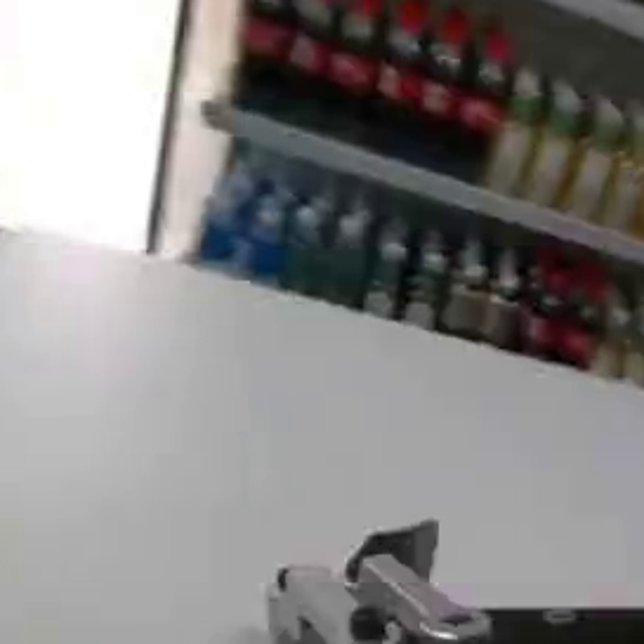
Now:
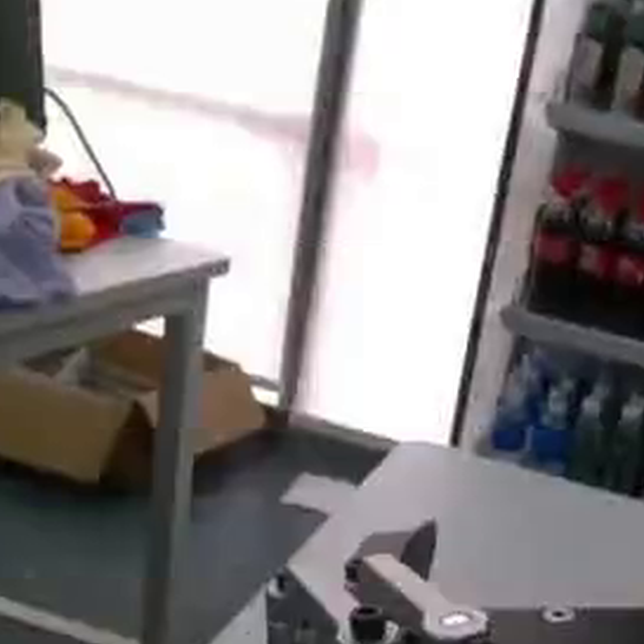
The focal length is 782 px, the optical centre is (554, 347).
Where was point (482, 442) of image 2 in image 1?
[187, 251]
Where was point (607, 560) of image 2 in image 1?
[252, 354]
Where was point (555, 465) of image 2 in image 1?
[270, 277]
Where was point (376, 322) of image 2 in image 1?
[61, 113]
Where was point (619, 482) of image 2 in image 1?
[340, 296]
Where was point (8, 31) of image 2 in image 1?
out of view
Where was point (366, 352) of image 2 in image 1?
[52, 150]
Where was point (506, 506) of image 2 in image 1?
[142, 300]
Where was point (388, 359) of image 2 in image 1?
[80, 160]
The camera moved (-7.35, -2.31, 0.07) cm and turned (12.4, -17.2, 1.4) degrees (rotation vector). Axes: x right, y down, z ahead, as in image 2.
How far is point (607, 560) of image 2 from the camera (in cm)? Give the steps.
Match in image 1: (252, 354)
Lens distortion: small
With the camera's turn undone = (252, 354) rotated by (-12.4, 17.2, -1.4) degrees = (499, 526)
Parallax in x = 499 - 607 = -108 px
Pixels from centre = 499 - 554 = -55 px
Depth = (focal length * move right - pixels from centre * move ahead) / parallax = (782 * (-7.35) - (-55) * 0.07) / (-108) = (-5747.7 - (-3.85)) / (-108) = -5743.85 / (-108) = 53.2 cm
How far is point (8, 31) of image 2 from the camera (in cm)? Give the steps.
Match in image 1: out of view, so can't triangulate
Depth ≈ 100.7 cm
